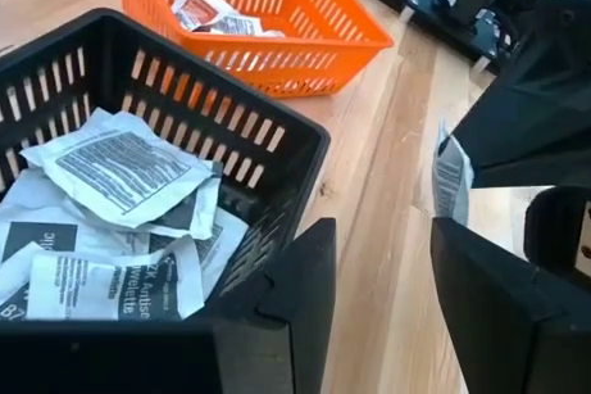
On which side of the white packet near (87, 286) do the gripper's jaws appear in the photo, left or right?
right

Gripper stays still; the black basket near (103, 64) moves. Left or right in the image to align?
right

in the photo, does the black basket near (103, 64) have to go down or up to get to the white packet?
down

